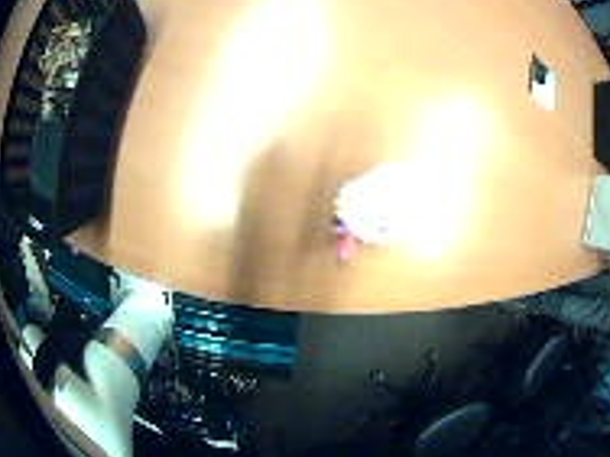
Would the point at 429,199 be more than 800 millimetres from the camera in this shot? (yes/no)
No.
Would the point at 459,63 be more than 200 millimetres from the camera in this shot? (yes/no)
Yes.
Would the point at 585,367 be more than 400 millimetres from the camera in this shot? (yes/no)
Yes.
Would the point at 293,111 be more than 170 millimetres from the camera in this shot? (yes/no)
Yes.
